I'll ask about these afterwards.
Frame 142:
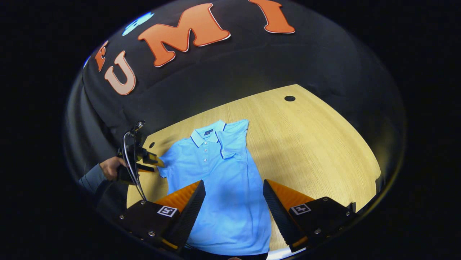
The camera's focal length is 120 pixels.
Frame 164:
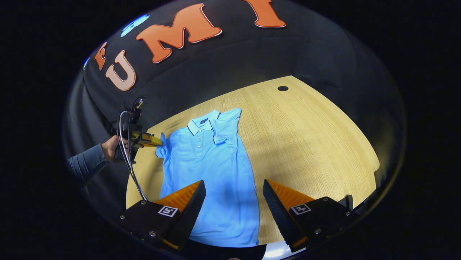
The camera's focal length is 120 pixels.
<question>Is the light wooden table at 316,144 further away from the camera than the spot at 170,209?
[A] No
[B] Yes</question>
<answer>[B] Yes</answer>
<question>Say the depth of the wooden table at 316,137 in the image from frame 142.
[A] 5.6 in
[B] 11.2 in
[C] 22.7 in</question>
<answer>[B] 11.2 in</answer>
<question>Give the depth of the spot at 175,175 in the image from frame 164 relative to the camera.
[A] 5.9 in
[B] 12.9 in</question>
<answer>[B] 12.9 in</answer>
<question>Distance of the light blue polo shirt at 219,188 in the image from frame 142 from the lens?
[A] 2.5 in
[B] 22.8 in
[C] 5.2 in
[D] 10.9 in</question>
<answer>[D] 10.9 in</answer>
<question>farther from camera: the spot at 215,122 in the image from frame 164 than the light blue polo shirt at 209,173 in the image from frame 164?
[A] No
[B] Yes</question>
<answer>[B] Yes</answer>
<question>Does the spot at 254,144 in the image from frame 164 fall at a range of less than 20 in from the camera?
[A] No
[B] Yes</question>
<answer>[B] Yes</answer>
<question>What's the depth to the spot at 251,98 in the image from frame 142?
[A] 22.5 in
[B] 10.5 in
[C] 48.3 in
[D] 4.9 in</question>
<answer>[A] 22.5 in</answer>
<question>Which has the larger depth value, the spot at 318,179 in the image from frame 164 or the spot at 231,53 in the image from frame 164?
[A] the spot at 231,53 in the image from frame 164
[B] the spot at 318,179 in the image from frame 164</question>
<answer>[A] the spot at 231,53 in the image from frame 164</answer>
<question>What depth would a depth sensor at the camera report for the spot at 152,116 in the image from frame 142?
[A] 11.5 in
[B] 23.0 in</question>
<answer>[B] 23.0 in</answer>
